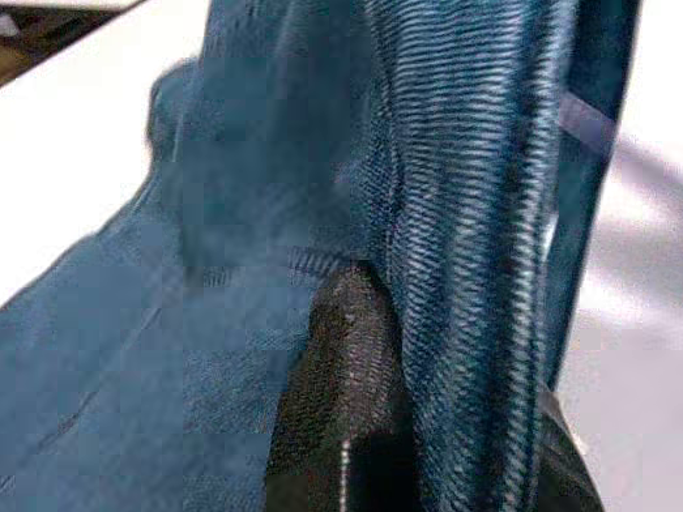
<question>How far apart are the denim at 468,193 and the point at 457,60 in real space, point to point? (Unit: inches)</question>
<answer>0.6 inches</answer>
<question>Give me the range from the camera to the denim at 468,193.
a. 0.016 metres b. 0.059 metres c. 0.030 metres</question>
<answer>b. 0.059 metres</answer>
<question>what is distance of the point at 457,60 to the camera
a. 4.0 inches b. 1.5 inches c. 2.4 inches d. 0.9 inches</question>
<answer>c. 2.4 inches</answer>
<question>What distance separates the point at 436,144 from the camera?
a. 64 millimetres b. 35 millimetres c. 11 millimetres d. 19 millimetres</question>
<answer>a. 64 millimetres</answer>
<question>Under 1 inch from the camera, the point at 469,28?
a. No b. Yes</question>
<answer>a. No</answer>
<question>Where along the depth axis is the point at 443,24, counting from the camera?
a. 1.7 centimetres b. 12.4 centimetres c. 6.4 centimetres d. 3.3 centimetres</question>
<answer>c. 6.4 centimetres</answer>
